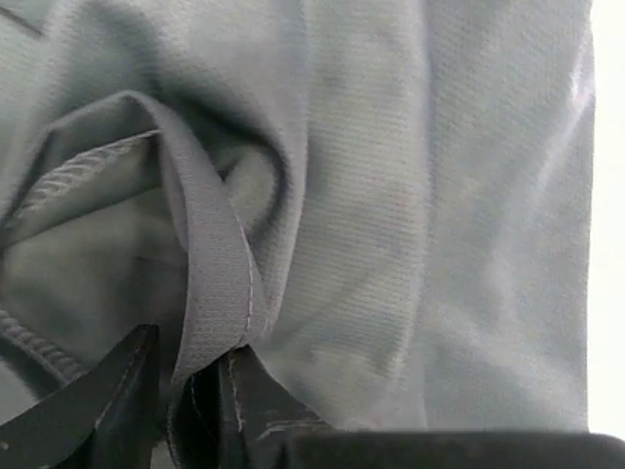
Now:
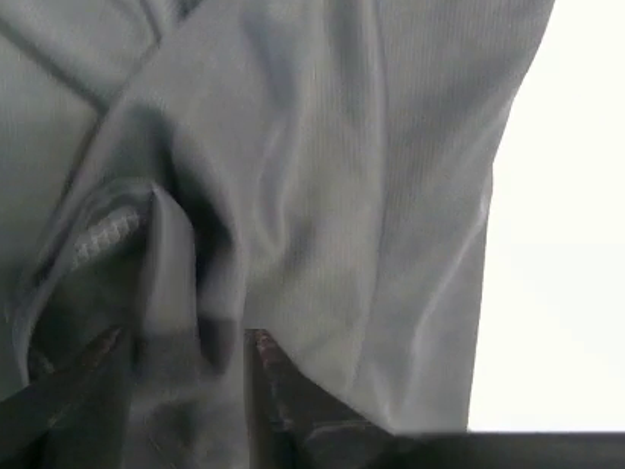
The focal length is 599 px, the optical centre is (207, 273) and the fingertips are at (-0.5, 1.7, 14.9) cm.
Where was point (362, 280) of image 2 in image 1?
[412, 194]
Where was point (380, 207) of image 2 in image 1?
[427, 90]
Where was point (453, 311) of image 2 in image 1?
[552, 225]
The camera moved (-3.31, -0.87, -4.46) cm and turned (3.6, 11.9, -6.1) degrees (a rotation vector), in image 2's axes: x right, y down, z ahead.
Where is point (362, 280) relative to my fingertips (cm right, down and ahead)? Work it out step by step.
In image 1: (412, 194)
Lens distortion: small
Without the rotation = (412, 194) rotated by (-3.6, -11.9, 6.1) degrees = (285, 250)
Disparity in x = 285 − 362 = -77 px
Pixels from centre = 285 − 207 = 78 px
Depth = (focal length × move right − pixels from centre × move ahead) / disparity = (599 × (-3.31) − 78 × (-4.46)) / (-77) = (-1982.69 − (-347.88)) / (-77) = -1634.81 / (-77) = 21.2 cm
Right of the camera = (x − centre x) × depth / focal length = (362 − 207) × 21.2 / 599 = 5.5 cm
Down from the camera = (y − centre y) × depth / focal length = (280 − 273) × 21.2 / 599 = 0.2 cm
From the fingertips = (right, down, depth) − fingertips = (5.5, 0.2, 21.2) − (-0.5, 1.7, 14.9) = (6.0, -1.5, 6.3) cm
Is that point where the fingertips would close? no
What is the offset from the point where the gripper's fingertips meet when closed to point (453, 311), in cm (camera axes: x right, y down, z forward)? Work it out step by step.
In image 1: (552, 225)
Lens distortion: small
Without the rotation = (552, 225) rotated by (-3.6, -11.9, 6.1) degrees = (403, 293)
Disparity in x = 403 − 453 = -50 px
Pixels from centre = 403 − 207 = 196 px
Depth = (focal length × move right − pixels from centre × move ahead) / disparity = (599 × (-3.31) − 196 × (-4.46)) / (-50) = (-1982.69 − (-874.16)) / (-50) = -1108.53 / (-50) = 22.2 cm
Right of the camera = (x − centre x) × depth / focal length = (453 − 207) × 22.2 / 599 = 9.1 cm
Down from the camera = (y − centre y) × depth / focal length = (311 − 273) × 22.2 / 599 = 1.4 cm
From the fingertips = (right, down, depth) − fingertips = (9.1, 1.4, 22.2) − (-0.5, 1.7, 14.9) = (9.6, -0.3, 7.3) cm
Is that point where the fingertips would close? no
